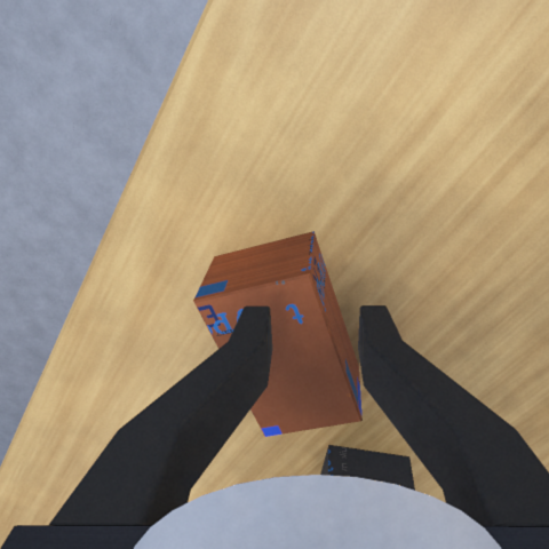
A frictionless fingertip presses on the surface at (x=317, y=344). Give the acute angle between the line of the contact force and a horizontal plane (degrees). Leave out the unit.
90
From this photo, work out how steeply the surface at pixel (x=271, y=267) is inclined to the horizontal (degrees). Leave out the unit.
90
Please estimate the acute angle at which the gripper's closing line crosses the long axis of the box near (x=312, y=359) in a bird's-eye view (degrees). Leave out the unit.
74
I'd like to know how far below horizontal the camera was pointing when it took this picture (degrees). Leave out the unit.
58
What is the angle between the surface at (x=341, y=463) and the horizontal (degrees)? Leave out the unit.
90
